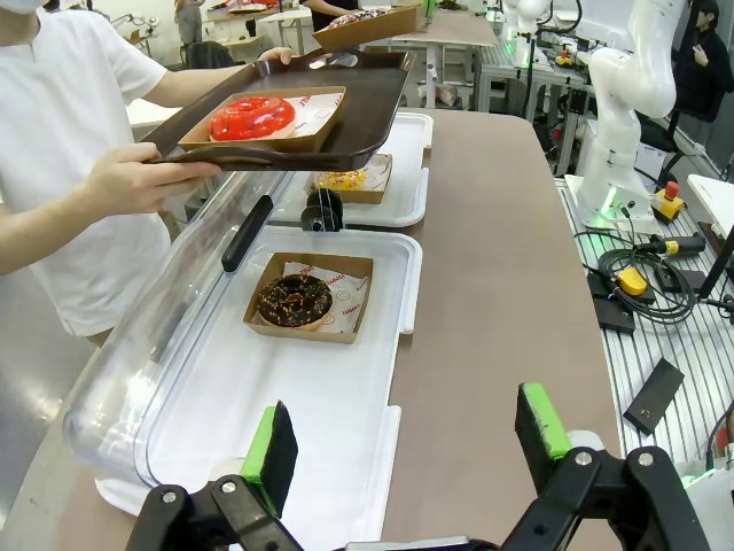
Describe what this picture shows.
A robot gripper points towards a table with boxed donuts on white trays, while a person in a white shirt holds a dark tray with another boxed donut and a white robot arm stands to the right.
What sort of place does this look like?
It looks like a robotics lab or workshop with several workbenches.
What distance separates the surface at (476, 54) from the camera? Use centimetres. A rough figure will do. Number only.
233
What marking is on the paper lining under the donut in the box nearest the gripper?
The white paper has red printed lettering and designs on it.
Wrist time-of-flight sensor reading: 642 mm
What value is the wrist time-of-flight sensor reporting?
642 mm
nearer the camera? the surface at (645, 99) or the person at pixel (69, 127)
person at pixel (69, 127)
